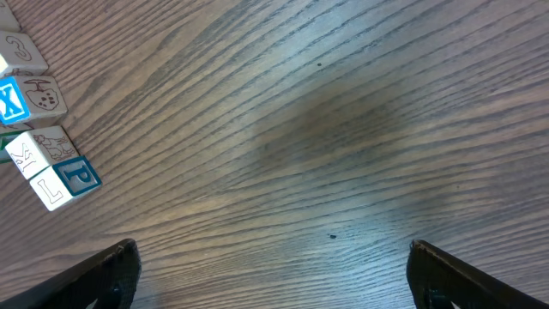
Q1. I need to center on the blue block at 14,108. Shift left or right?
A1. Going by the photo, left.

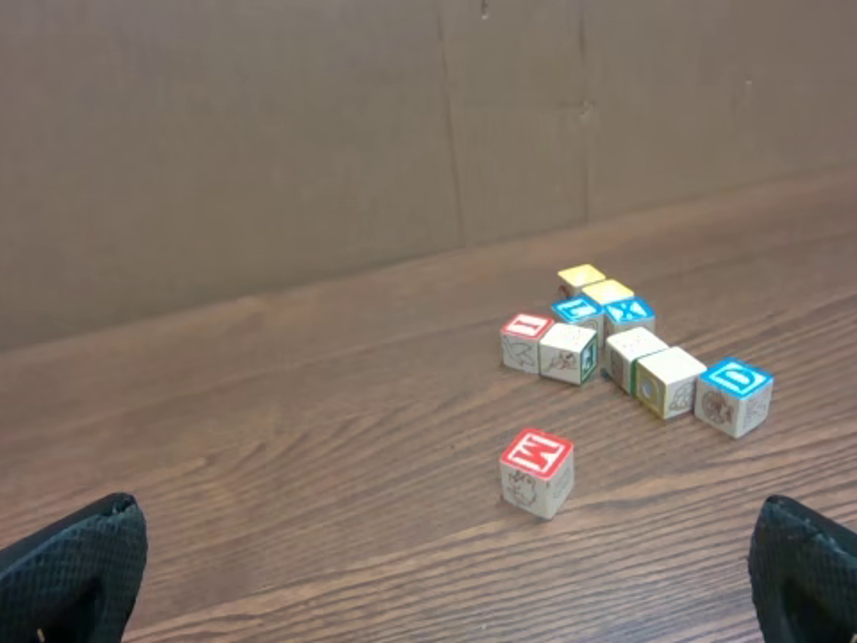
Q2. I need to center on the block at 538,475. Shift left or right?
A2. Going by the photo, right.

